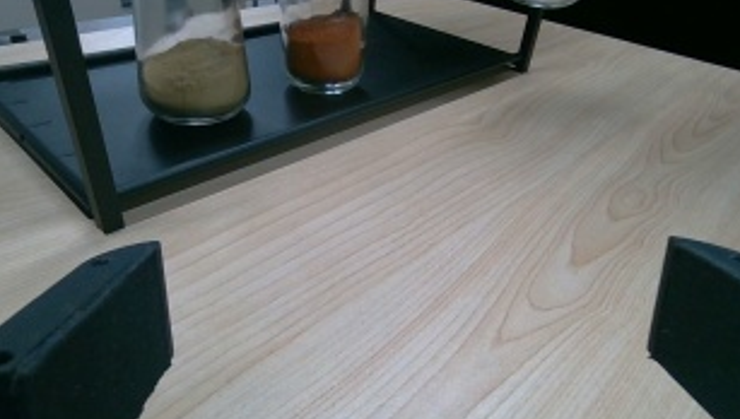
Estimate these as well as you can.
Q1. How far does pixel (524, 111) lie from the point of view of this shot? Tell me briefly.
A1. Estimated at 0.434 m.

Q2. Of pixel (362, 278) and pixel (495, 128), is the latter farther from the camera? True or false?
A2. true

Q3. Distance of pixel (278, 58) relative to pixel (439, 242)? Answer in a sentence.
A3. They're about 0.257 m apart.

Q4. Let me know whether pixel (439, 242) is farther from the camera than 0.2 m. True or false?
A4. true

